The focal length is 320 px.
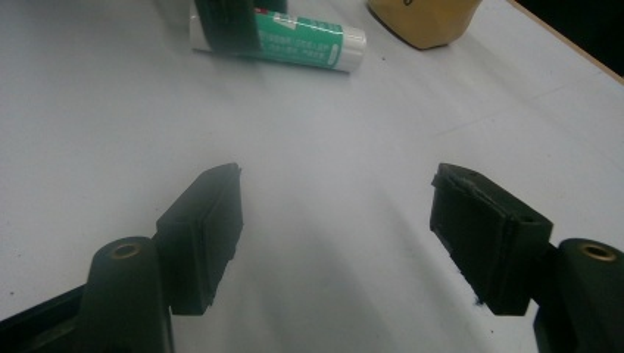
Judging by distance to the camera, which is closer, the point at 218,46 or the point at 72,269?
the point at 72,269

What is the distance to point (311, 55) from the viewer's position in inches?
7.10

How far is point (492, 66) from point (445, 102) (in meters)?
0.090

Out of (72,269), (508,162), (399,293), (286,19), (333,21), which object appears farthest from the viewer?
(333,21)

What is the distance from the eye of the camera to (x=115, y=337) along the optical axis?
47 millimetres

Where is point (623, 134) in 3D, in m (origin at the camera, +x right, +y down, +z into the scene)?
(0.251, -0.035, 0.256)

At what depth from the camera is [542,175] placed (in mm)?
195

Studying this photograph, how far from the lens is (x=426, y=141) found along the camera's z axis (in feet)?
0.602

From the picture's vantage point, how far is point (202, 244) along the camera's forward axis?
0.072 m

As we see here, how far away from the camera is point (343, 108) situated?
182 mm

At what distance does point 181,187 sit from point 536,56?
34.2 centimetres

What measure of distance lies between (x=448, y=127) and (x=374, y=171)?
0.071m

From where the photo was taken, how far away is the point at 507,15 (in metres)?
0.352

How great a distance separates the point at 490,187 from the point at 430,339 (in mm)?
65

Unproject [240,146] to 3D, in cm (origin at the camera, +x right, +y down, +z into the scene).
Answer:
(-3.2, -1.4, 14.7)

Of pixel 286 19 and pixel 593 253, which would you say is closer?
pixel 593 253

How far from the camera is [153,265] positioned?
0.204 feet
